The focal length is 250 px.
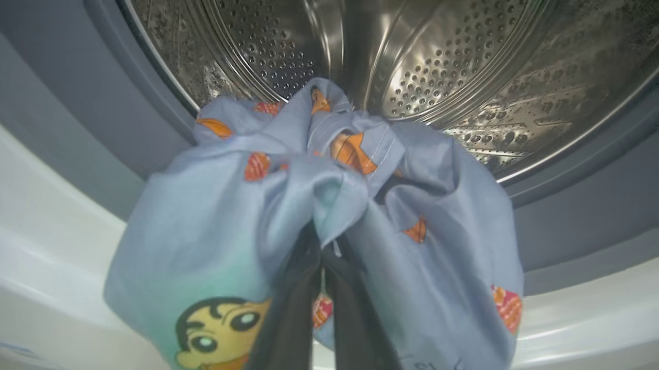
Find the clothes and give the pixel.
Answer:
(232, 216)

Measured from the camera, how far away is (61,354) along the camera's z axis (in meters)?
0.113

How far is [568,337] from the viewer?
0.141 metres

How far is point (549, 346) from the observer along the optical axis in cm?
14.6

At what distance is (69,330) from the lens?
0.374ft

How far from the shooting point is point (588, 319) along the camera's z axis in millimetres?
131

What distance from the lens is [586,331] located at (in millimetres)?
135

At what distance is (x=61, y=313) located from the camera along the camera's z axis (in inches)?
4.35

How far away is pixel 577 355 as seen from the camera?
0.468 ft

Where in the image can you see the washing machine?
(437,67)
